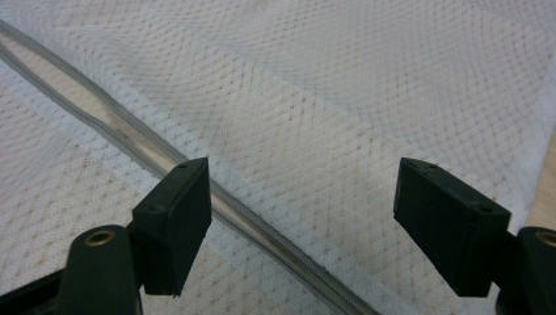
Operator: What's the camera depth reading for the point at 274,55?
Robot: That's 18.4cm.
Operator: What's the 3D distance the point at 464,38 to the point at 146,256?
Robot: It's about 23.4cm.
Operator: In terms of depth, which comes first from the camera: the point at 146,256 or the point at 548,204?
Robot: The point at 146,256 is nearer.
